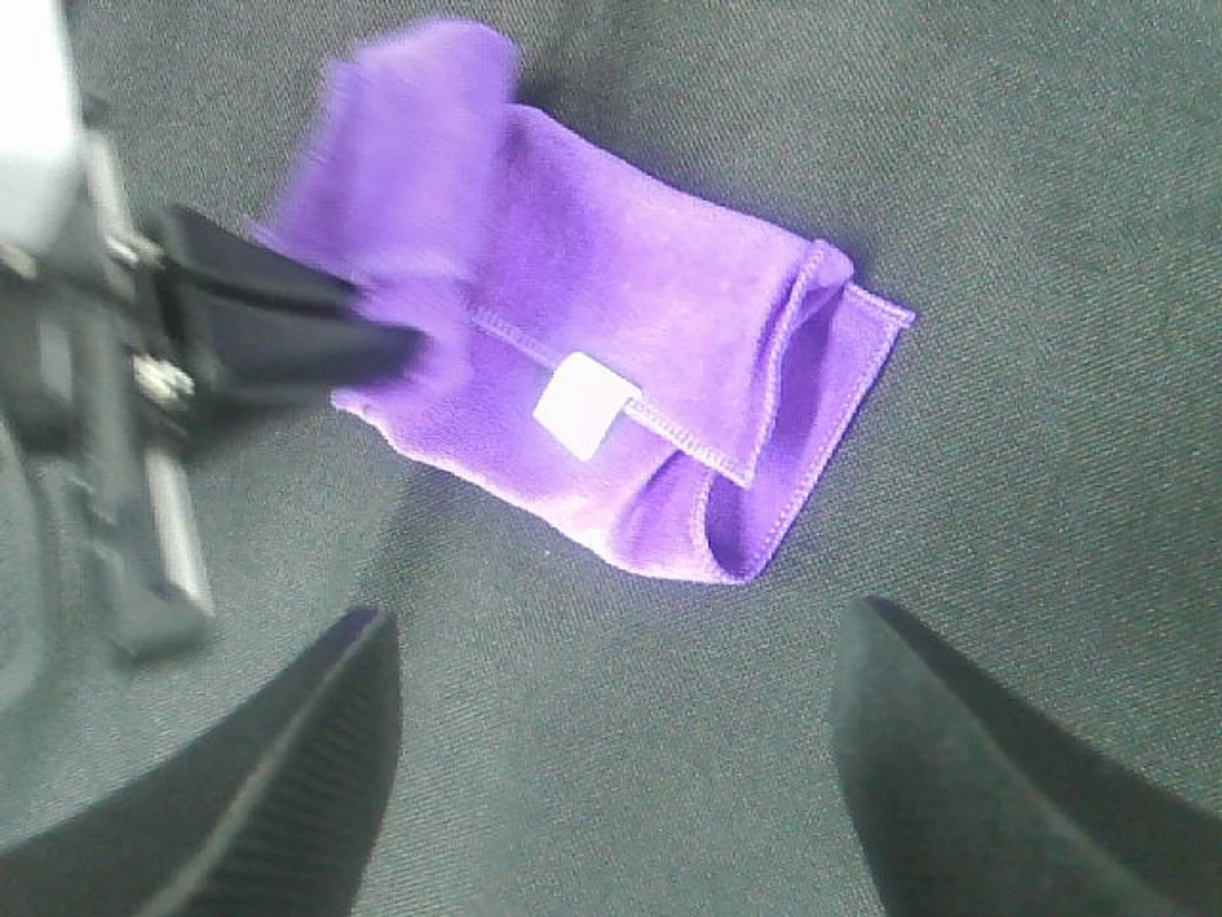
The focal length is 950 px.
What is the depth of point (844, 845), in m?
0.29
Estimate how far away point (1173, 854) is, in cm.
6.7
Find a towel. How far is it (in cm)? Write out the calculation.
Position in the image: (631, 383)
Opposite edges: (450, 468), (640, 170)
Size in the image = sqrt((640 - 450)^2 + (468 - 170)^2) = 353 px
True size: about 11.4 cm
Distance = focal length * true size / size in the image = 950 * 11.4 / 353 = 30.7 cm
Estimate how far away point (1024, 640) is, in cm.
27.9
